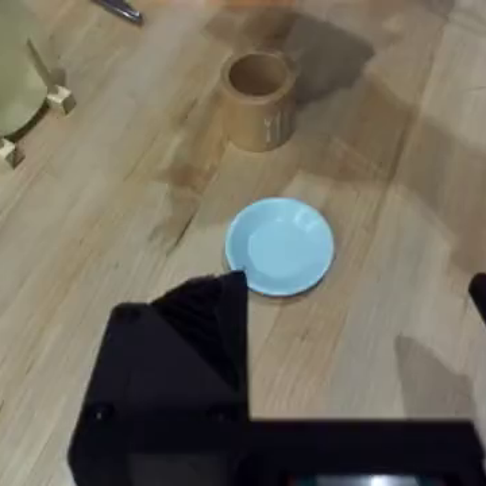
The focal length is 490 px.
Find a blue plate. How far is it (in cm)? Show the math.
Position in the image: (281, 235)
Edges: (226, 247), (332, 247)
Size in pixels = 332 - 226 = 106 px
Physical size ≈ 7.7 cm
Distance = focal length * physical size / size in pixels = 490 * 7.7 / 106 = 35.6 cm
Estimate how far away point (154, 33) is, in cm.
47.6
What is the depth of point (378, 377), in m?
0.323
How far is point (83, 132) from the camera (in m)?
0.423
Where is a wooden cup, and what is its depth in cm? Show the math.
Position in the image: (259, 73)
Edges: (259, 51), (259, 151)
Size in pixels = 151 - 51 = 100 px
Physical size ≈ 7.6 cm
Distance = focal length * physical size / size in pixels = 490 * 7.6 / 100 = 37.2 cm
